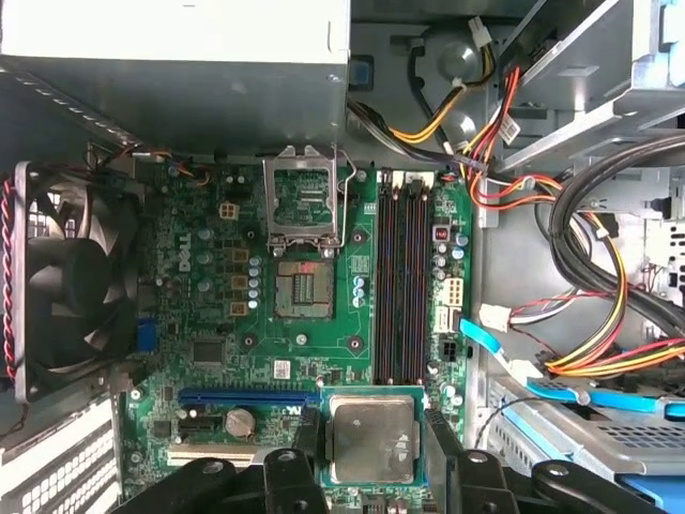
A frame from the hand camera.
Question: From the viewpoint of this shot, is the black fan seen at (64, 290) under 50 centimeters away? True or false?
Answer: true

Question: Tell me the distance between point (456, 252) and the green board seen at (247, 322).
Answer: 15.3 centimeters

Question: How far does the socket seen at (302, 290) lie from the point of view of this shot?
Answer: 29.7 centimeters

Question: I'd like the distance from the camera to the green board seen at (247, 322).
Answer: 29.7 centimeters

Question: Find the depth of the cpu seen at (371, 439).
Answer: 15.2 centimeters

